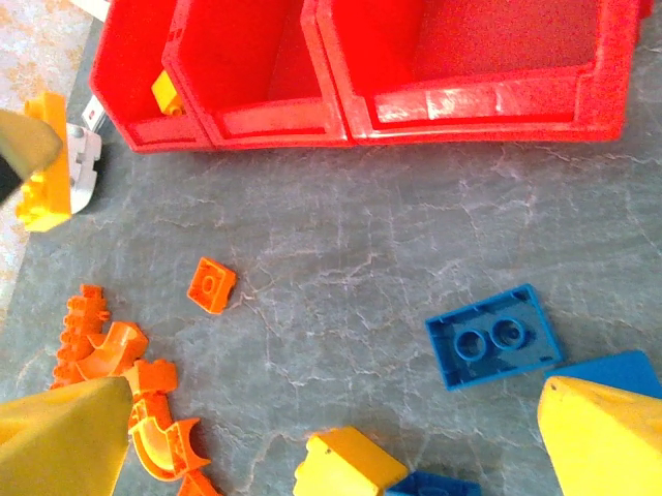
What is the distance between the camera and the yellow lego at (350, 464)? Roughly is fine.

Somewhere near 18 centimetres.

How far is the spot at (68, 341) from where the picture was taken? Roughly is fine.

I'd say 38 centimetres.

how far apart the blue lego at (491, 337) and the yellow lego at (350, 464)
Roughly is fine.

~9 centimetres

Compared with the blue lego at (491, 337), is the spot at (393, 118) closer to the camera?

no

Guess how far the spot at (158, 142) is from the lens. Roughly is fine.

Depth: 34 centimetres.

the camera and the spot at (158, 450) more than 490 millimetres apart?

no

